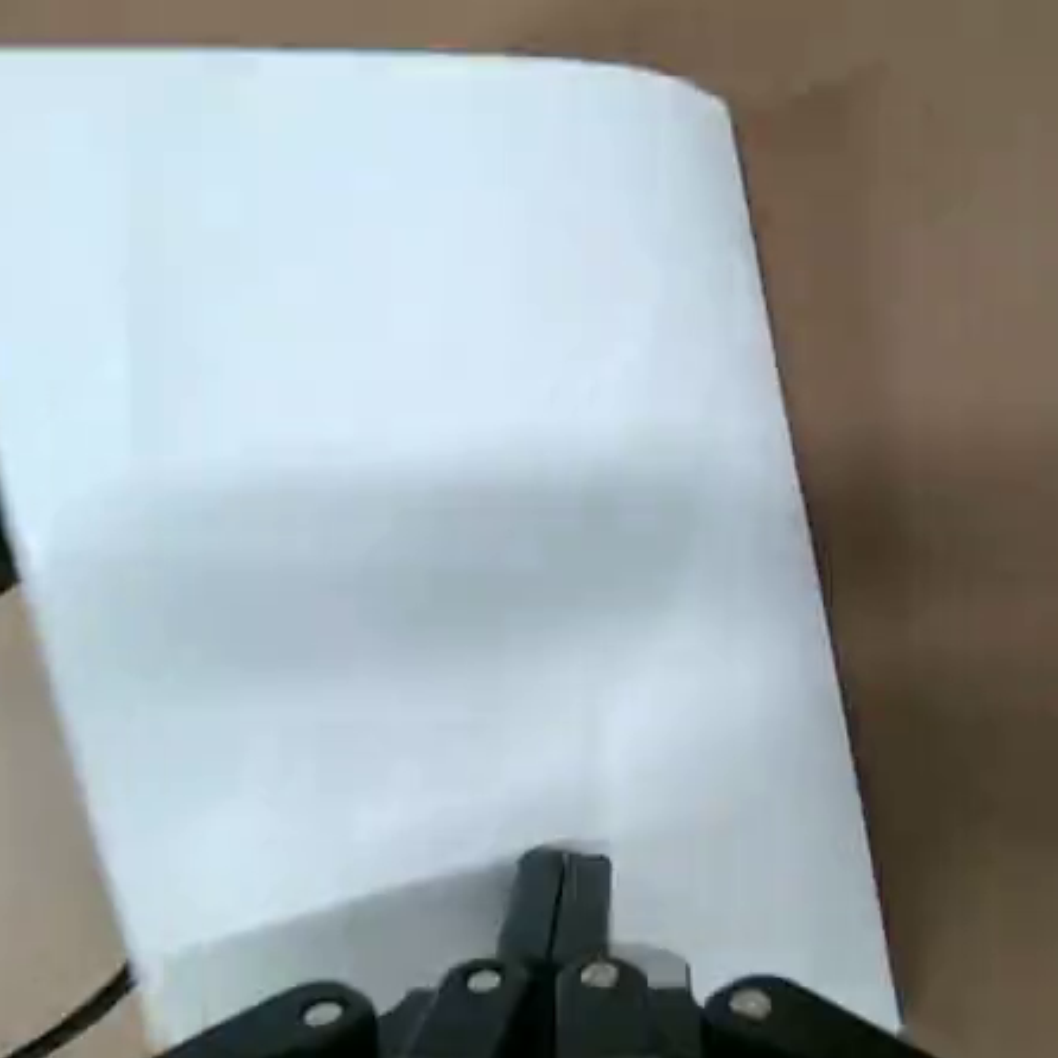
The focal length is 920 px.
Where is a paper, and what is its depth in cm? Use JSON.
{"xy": [409, 475], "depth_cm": 14.4}
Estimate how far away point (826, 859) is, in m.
0.200
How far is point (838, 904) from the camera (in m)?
0.203
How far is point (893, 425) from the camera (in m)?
0.186
